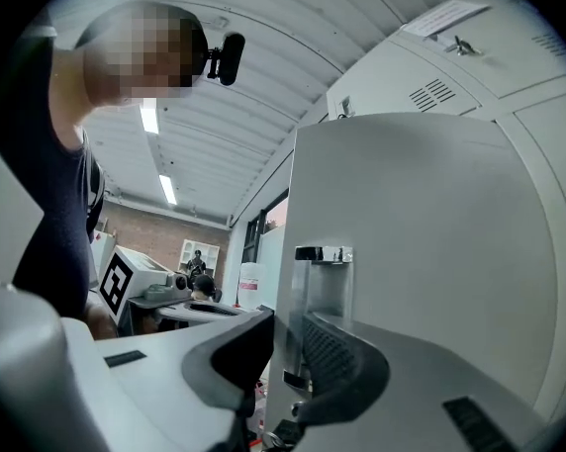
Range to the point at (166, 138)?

Estimated at 5.9 ft.

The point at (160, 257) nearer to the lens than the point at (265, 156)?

no

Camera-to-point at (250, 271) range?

Close to 4.5 ft.

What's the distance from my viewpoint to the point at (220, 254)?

Depth: 13.7 ft.

